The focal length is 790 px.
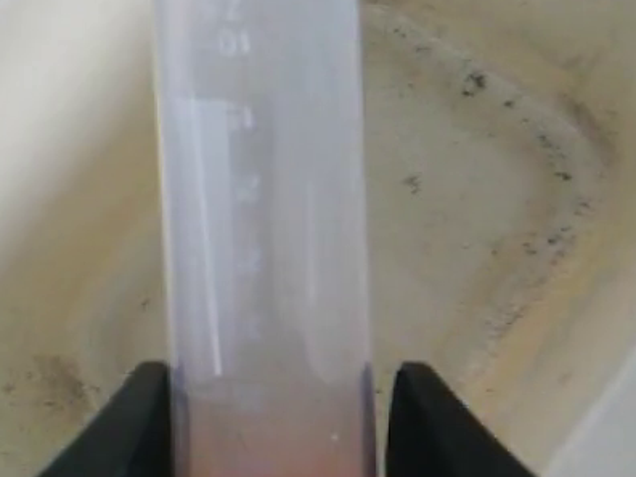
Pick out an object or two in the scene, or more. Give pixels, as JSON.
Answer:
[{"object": "clear capped tube", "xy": [257, 182]}]

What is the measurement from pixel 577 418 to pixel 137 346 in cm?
20.7

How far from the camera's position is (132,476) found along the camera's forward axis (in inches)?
3.47

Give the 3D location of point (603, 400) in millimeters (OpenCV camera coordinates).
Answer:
(58, 33, 167)

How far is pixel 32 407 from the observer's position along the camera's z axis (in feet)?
1.006

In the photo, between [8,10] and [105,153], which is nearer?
[8,10]

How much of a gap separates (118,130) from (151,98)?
0.057 ft

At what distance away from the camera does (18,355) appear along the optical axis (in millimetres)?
309

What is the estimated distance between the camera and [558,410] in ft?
0.602

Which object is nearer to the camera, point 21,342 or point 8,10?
point 8,10

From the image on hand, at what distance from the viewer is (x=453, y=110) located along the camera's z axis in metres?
0.325

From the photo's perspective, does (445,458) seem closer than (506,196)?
Yes

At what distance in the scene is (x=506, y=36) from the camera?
294 mm

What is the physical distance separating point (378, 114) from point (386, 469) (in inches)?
8.97

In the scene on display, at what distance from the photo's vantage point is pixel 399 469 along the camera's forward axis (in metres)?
0.110

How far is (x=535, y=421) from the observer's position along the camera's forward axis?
19.3cm

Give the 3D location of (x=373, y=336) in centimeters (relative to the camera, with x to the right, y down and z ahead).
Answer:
(2.2, 3.9, 31.8)
